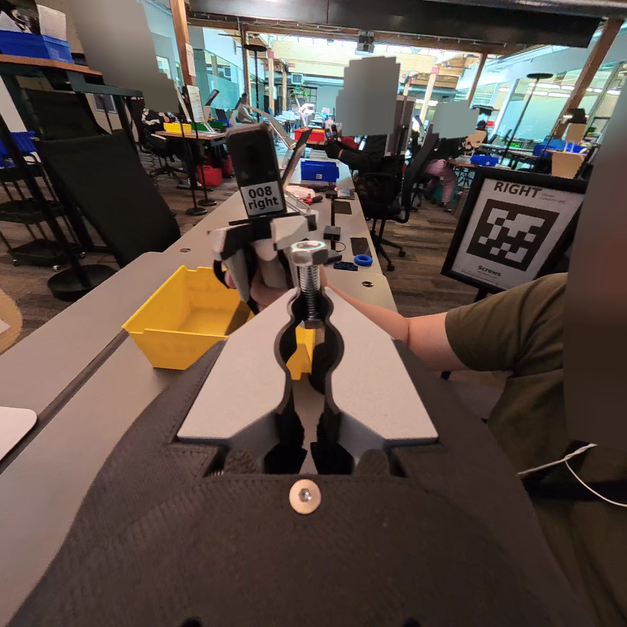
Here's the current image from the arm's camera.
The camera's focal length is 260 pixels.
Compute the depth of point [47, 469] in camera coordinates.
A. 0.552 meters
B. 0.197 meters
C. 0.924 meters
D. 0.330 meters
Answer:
D.
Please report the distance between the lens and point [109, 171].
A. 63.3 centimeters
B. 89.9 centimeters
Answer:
B.
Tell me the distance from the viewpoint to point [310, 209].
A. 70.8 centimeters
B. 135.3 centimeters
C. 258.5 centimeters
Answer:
B.
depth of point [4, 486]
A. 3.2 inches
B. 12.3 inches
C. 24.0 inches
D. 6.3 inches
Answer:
B.
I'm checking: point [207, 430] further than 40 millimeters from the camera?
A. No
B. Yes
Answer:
B.
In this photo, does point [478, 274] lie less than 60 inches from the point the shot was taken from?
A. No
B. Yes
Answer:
B.
